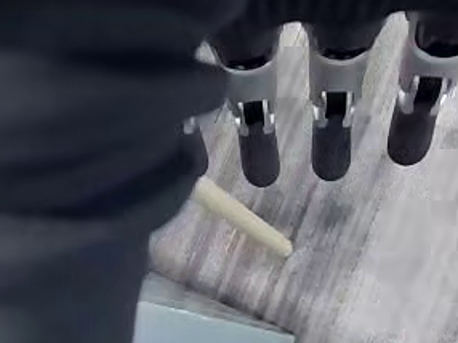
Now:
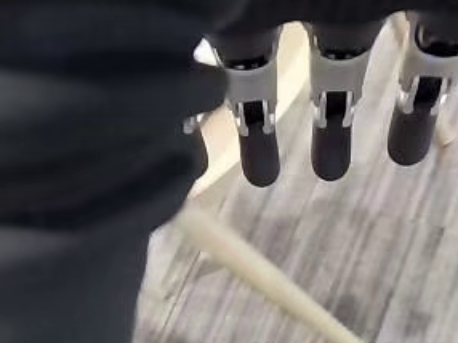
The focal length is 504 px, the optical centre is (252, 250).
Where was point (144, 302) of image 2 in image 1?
hidden
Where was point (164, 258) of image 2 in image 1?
hidden
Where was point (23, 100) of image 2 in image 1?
on the gripper
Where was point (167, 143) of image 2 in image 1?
on the gripper
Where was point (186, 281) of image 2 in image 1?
hidden
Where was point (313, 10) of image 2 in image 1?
on the gripper
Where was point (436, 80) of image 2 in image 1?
on the gripper
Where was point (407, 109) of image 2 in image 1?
on the gripper
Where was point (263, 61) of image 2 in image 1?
on the gripper
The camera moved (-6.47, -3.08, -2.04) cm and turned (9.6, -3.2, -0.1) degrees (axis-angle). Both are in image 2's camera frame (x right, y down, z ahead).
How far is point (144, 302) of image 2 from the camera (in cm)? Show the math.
Match in image 1: hidden, so can't triangulate
Depth ≈ 85.5 cm
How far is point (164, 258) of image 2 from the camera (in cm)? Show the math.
Match in image 1: hidden, so can't triangulate
Depth ≈ 87.7 cm
